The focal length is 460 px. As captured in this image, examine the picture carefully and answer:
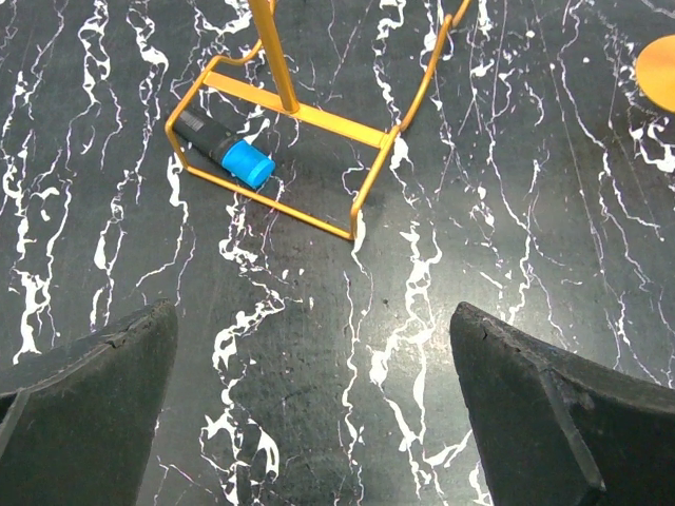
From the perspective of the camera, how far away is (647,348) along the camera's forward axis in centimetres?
29.2

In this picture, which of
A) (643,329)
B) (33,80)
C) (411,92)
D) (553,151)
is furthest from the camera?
(33,80)

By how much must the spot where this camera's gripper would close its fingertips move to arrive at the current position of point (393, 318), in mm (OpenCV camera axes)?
(46, 25, 161)

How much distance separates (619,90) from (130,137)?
39.3cm

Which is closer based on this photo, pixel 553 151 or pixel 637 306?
pixel 637 306

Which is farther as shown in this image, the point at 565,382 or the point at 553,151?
the point at 553,151

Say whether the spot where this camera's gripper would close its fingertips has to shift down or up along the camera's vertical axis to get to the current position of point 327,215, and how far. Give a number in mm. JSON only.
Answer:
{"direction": "up", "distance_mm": 47}

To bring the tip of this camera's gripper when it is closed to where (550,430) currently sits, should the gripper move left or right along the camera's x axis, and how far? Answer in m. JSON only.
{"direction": "right", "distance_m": 0.048}

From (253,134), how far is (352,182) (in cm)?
9.3

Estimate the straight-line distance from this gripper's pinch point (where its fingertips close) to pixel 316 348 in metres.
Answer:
0.16

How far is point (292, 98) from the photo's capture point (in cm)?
30.5

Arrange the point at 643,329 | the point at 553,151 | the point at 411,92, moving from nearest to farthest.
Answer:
the point at 643,329, the point at 553,151, the point at 411,92

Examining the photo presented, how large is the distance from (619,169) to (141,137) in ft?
1.22

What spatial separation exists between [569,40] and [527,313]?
23.3 centimetres

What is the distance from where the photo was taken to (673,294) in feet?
0.99

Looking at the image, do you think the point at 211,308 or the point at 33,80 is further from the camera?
the point at 33,80

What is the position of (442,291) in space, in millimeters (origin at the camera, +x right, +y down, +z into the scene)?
(71, 26, 314)

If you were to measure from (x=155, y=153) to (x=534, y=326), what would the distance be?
0.31 metres

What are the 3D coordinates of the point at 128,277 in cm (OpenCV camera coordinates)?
(-15.7, 1.8, 33.4)

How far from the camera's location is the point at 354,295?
0.32 metres

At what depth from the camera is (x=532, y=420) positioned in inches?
3.69

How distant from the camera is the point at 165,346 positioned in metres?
0.14

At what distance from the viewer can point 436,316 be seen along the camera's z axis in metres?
0.31

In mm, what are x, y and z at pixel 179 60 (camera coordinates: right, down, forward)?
(-140, -171, 400)

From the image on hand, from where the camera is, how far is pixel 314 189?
34.7cm

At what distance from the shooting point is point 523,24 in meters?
0.39

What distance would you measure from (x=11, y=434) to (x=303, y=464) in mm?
242
